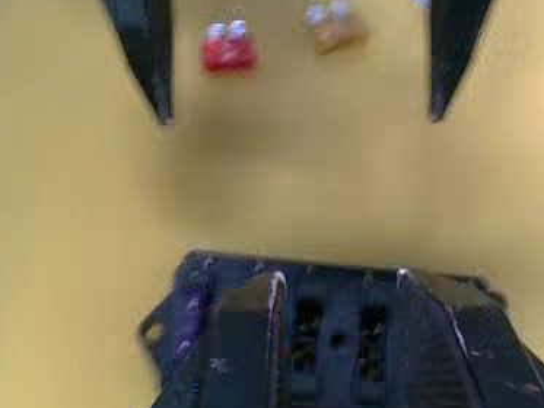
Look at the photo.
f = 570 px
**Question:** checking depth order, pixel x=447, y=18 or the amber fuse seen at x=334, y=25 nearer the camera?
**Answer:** Pixel x=447, y=18.

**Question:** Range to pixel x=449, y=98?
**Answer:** 14.7 centimeters.

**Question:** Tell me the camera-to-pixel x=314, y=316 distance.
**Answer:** 14.4 centimeters.

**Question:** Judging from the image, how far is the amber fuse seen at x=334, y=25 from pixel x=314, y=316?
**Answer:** 11.3 centimeters.

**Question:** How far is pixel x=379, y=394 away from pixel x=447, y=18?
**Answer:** 9.5 centimeters.

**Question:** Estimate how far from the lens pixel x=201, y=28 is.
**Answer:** 20.7 centimeters.

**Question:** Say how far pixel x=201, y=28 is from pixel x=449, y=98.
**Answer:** 9.9 centimeters.

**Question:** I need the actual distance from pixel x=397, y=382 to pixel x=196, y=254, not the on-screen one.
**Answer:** 6.5 centimeters.

